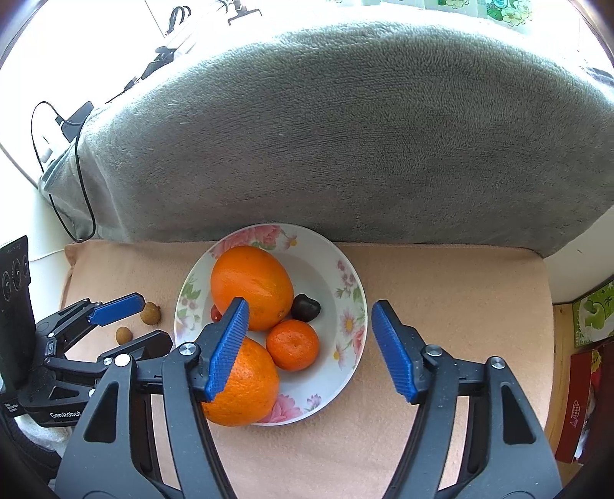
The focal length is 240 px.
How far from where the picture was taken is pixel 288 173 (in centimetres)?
13.7

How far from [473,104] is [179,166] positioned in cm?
17.0

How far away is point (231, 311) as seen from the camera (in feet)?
0.330

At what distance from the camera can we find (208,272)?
0.721 feet

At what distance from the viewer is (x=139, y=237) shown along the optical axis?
8.89 inches

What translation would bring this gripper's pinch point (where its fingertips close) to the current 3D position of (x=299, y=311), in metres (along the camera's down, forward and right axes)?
(0.019, 0.053, -0.008)

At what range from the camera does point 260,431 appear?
0.156 metres

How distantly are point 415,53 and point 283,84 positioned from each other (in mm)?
56

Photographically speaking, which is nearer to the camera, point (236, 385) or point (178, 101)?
point (178, 101)

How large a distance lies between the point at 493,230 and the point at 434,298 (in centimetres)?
7.6

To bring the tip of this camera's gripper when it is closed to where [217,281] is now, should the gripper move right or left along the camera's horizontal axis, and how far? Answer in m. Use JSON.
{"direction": "left", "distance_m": 0.072}

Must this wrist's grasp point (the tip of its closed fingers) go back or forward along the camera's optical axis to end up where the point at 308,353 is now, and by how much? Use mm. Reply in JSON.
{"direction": "forward", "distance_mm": 28}

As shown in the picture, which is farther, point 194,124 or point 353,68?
point 194,124

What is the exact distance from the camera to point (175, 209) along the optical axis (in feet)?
0.585

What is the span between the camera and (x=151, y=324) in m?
0.222

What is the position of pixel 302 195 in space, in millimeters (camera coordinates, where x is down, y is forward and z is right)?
(-31, 158, -4)

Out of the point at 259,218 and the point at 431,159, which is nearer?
the point at 431,159

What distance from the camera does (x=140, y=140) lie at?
0.372 ft

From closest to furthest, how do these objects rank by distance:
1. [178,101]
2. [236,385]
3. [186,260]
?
1. [178,101]
2. [236,385]
3. [186,260]

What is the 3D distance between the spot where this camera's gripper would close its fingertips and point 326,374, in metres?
0.066

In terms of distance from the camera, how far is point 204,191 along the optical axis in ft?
0.523

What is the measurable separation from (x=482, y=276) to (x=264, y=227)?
20.8cm

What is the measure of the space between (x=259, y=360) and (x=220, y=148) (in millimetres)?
132

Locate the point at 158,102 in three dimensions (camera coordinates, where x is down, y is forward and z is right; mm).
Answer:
(-78, 95, -83)

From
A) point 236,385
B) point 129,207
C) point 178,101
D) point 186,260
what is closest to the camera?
point 178,101

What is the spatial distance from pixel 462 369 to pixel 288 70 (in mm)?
132

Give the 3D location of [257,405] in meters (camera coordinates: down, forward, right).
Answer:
(0.102, 0.120, -0.032)
